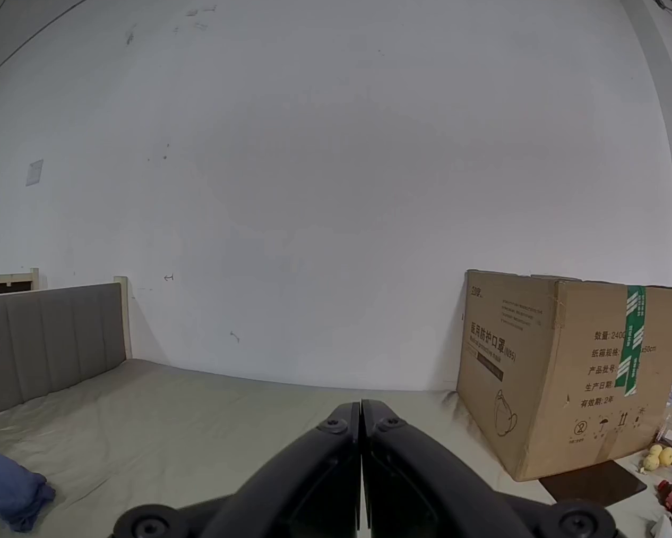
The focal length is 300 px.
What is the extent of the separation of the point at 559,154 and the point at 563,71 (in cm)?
51.0

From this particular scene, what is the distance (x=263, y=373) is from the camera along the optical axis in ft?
3.901

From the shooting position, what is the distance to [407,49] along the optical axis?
1101 mm

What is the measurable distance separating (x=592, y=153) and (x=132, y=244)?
223.2 centimetres

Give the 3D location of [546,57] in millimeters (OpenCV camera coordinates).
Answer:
(1030, -1087, 1017)

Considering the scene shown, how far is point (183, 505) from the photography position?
43.8 centimetres

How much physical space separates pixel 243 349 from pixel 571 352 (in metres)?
1.141

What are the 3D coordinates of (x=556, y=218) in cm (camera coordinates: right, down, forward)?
(94.0, -22.4, 105.6)

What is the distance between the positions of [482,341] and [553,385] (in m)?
0.395

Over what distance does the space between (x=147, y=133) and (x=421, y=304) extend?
1.505 m

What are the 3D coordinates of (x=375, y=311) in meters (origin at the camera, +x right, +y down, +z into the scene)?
(0.151, 0.164, 1.145)

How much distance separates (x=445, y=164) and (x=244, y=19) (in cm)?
126.5

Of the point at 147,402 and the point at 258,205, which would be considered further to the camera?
the point at 258,205

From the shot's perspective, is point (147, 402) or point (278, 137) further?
point (278, 137)

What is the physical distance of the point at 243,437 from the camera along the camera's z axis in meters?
0.731

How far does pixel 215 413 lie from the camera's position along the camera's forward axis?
85.4 centimetres

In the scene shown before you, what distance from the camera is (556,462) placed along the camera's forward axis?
1.633ft

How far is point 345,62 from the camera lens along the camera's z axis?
44.48 inches

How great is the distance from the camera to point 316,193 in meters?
1.154

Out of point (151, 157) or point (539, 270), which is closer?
point (539, 270)

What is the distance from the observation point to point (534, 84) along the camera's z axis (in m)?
1.037
